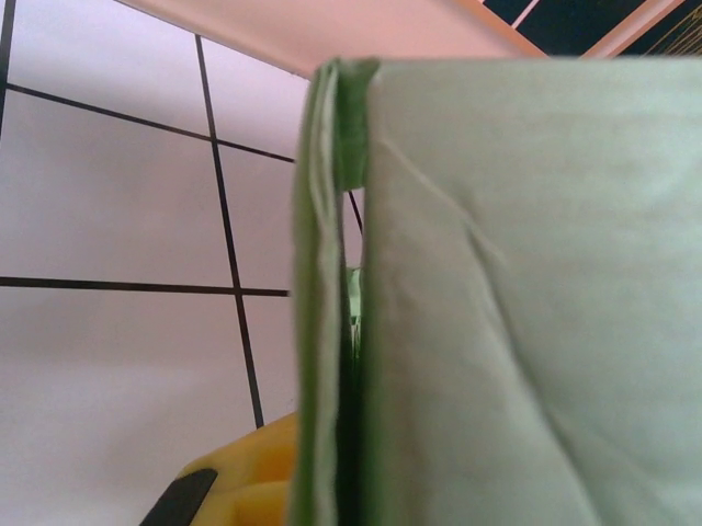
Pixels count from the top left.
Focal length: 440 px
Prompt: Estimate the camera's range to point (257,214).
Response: 25.0 cm

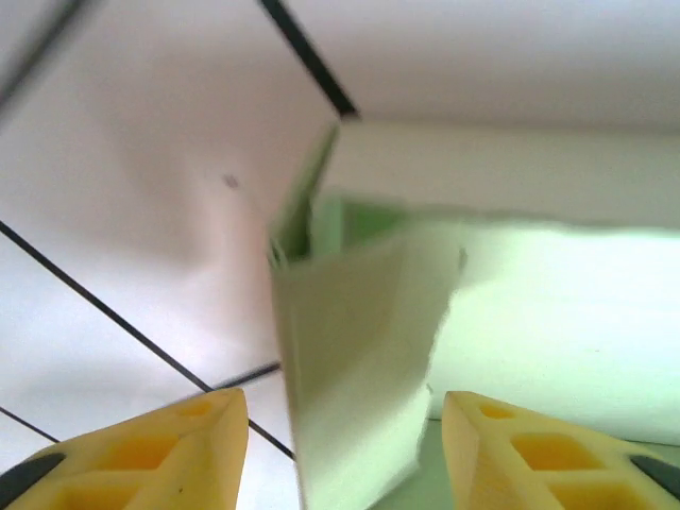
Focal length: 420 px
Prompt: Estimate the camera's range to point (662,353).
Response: 11.2 cm

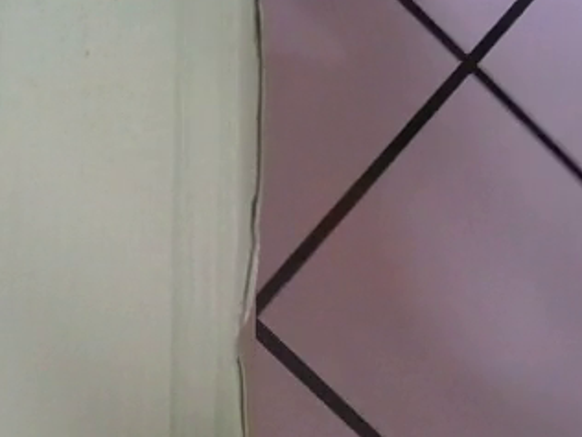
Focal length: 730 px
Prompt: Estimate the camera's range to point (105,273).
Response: 15.4 cm

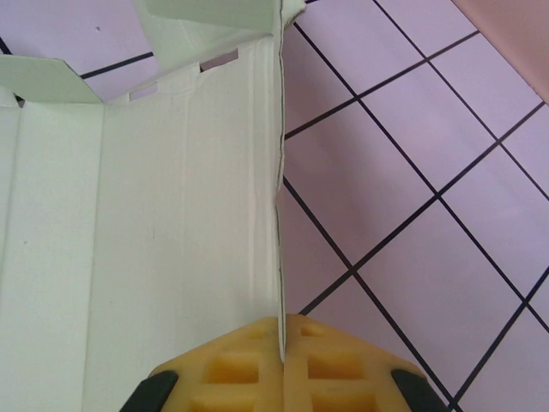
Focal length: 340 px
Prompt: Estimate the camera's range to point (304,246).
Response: 21.5 cm

